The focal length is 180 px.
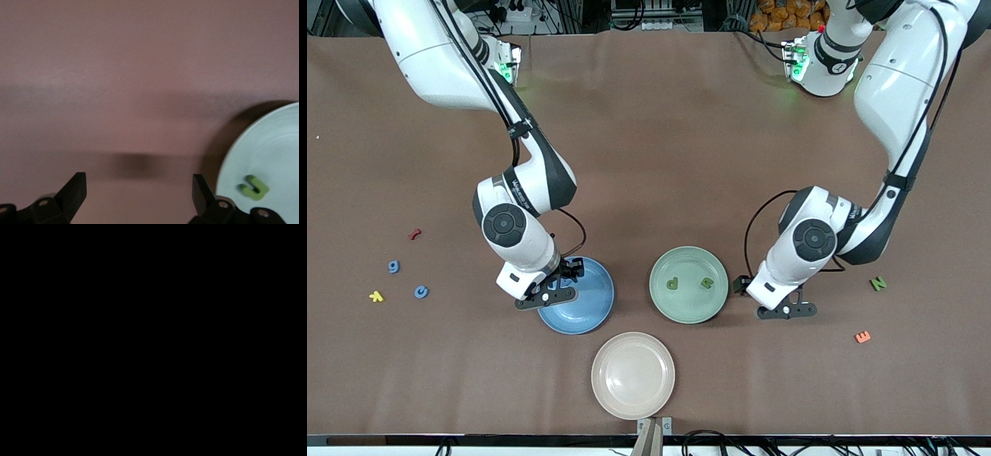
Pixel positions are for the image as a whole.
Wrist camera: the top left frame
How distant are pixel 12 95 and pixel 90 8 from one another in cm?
13.0

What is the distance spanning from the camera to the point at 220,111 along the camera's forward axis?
206 millimetres

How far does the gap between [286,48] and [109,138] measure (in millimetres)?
224

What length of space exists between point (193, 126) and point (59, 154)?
158 mm

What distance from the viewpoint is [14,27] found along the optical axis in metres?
0.20

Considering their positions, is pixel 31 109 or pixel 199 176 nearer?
pixel 199 176

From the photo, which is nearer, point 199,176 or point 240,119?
point 199,176

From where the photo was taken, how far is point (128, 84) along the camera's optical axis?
202 mm

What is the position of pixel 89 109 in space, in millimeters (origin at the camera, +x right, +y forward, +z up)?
(-69, 204, 5)

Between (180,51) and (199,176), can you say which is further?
(180,51)

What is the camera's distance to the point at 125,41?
7.79 inches

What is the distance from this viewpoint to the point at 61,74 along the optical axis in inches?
7.87

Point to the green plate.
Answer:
(275, 149)

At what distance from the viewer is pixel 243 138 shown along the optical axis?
0.19m

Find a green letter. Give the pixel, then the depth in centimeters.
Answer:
[254, 187], 20.8 centimeters

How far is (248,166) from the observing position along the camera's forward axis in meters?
0.21

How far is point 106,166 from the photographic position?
21.0 cm

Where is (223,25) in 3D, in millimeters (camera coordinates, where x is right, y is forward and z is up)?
(79, 198, 98)

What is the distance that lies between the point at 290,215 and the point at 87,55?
29.9 cm
